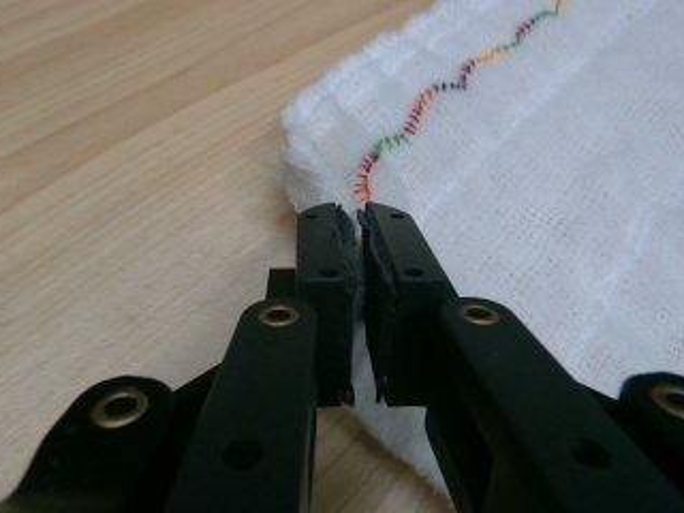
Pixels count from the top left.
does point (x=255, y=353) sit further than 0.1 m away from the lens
Nope
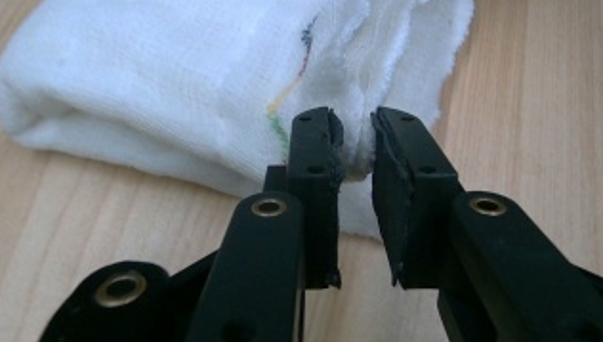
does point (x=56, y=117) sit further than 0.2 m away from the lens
Nope
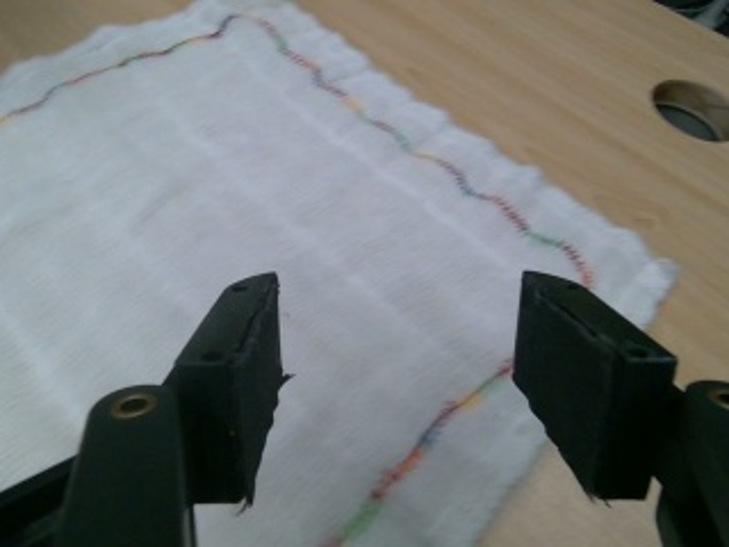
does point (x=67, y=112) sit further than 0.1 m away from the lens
Yep
